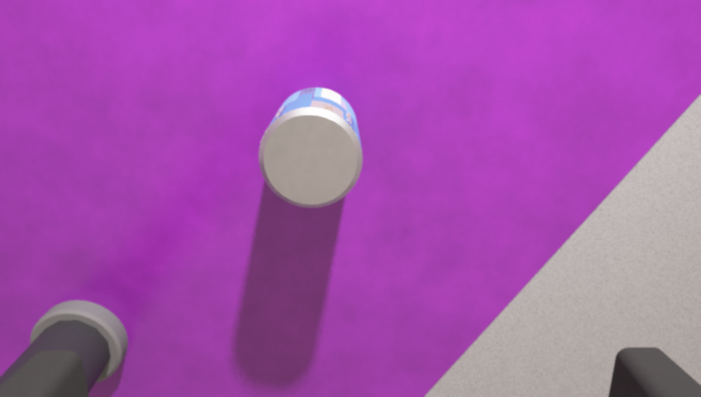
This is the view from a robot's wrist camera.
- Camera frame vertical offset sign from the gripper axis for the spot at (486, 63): Up.
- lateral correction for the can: Left.
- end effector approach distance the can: 27.5 centimeters.
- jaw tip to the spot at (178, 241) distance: 44.0 centimeters.
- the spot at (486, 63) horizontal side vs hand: Right.
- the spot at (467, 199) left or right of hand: Right.
